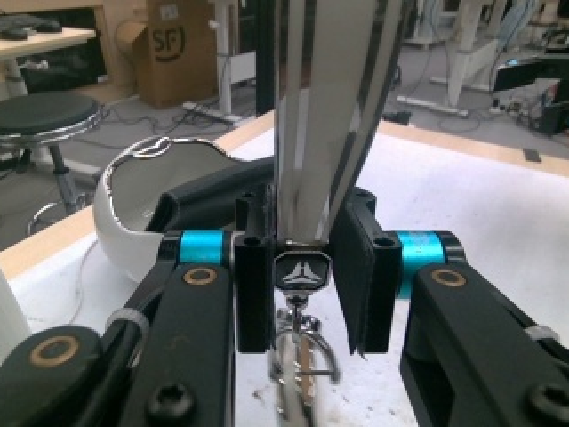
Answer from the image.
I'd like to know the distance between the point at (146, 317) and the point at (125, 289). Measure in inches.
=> Just about 10.5 inches.
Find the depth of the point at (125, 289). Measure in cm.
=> Depth: 31.1 centimetres.
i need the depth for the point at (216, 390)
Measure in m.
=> It's 0.049 metres away.
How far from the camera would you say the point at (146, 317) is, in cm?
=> The depth is 7.0 centimetres.
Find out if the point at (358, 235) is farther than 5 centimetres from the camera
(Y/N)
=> Y
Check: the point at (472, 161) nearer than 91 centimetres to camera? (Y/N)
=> Y
